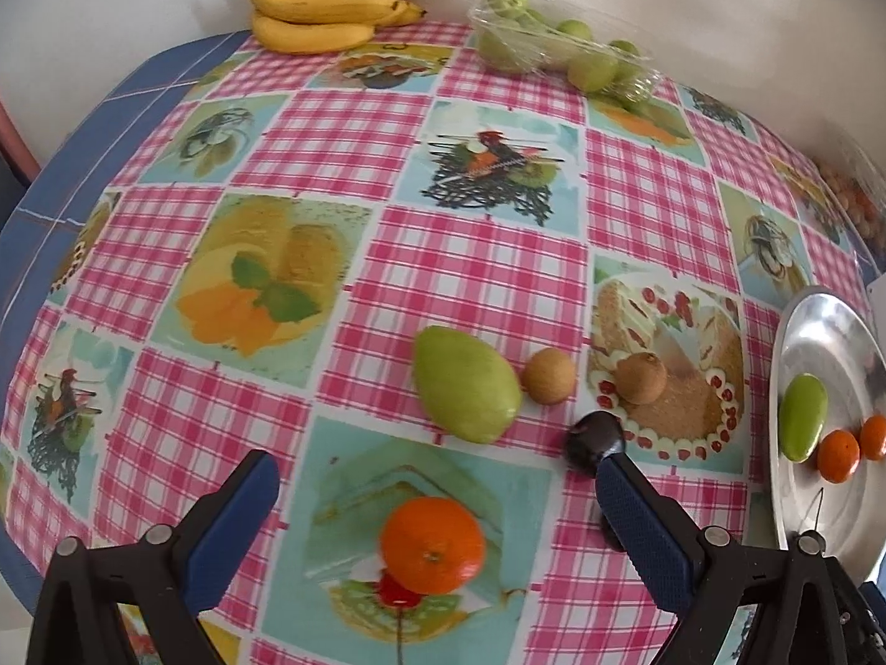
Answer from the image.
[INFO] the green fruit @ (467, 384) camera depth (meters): 0.14
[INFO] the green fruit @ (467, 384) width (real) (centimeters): 5
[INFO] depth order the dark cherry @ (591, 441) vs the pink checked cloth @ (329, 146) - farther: pink checked cloth
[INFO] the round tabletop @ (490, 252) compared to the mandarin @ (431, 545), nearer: mandarin
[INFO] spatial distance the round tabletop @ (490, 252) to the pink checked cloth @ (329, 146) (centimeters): 15
